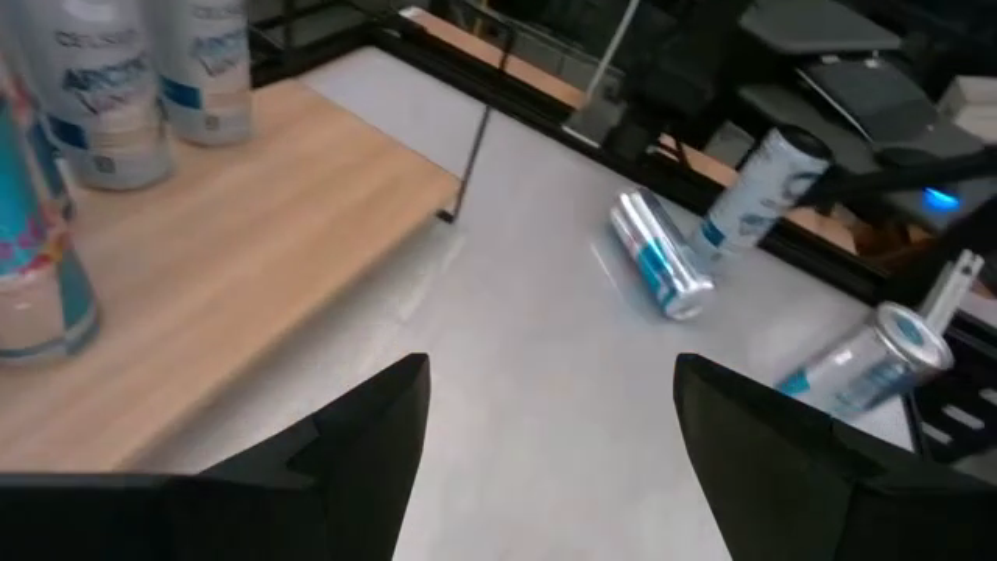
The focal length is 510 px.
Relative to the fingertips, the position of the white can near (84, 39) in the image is higher.
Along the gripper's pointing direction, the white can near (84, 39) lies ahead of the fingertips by 174 mm.
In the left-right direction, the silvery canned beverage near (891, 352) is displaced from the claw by 244 mm right.
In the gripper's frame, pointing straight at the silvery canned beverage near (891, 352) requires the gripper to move down.
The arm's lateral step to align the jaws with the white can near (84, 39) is 216 mm left.
